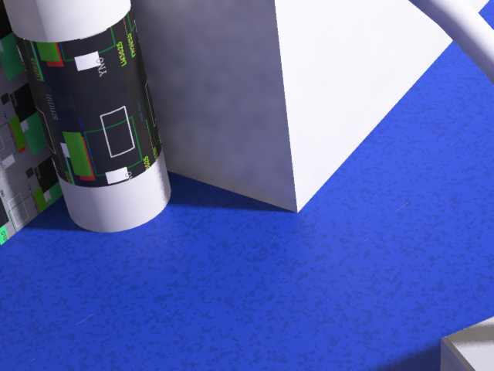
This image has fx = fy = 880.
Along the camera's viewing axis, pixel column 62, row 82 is 54.6 cm out.
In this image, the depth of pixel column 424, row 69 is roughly 73.7 cm.
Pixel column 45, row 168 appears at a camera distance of 63.7 cm.
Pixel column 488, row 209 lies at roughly 59.1 cm from the camera.
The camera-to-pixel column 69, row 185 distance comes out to 60.4 cm.
